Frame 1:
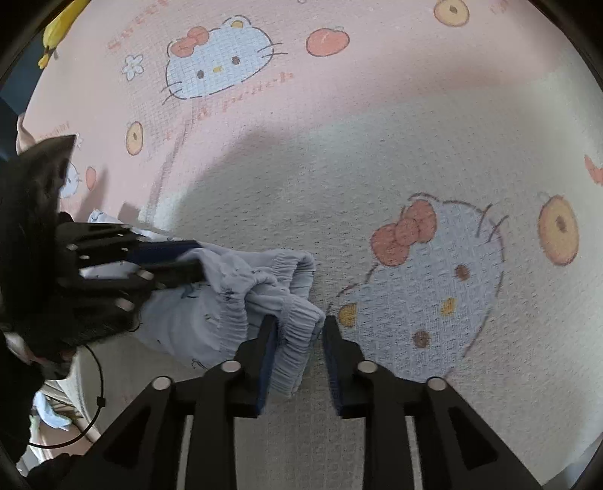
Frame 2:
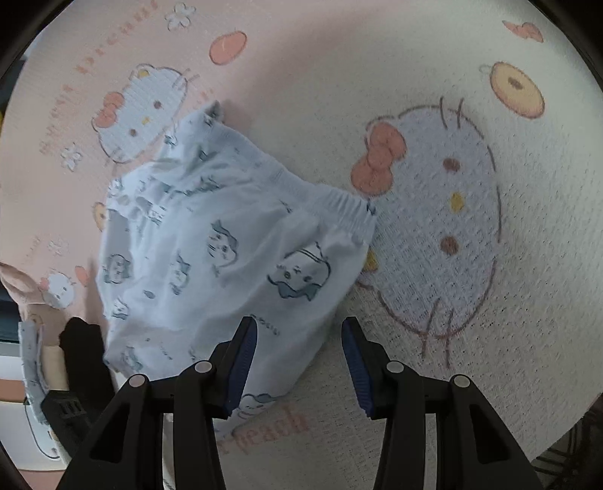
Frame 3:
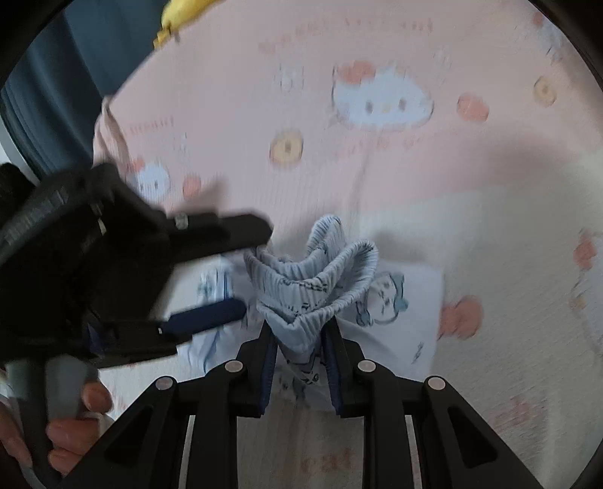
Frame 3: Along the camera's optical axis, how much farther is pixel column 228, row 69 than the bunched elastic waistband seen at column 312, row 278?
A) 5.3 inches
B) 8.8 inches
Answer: B
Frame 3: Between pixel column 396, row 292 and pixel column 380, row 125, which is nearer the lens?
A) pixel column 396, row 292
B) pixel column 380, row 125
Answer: A
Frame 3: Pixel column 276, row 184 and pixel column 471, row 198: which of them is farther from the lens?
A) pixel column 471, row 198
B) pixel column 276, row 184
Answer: B
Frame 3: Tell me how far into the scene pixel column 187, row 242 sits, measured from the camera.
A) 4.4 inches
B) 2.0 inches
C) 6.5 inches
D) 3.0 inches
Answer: D
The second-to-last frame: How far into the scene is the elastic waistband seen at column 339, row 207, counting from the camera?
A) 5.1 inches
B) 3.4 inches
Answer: A
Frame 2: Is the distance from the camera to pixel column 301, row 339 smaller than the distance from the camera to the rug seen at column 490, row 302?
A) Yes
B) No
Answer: B
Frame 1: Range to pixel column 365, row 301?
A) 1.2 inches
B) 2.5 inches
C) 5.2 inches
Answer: C
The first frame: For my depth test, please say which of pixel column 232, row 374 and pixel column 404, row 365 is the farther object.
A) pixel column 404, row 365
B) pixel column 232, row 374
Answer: A
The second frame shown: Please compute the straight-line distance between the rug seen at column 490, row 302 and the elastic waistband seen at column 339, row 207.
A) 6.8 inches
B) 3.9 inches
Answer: B
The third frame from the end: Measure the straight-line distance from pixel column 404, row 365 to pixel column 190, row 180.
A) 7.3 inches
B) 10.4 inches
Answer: B
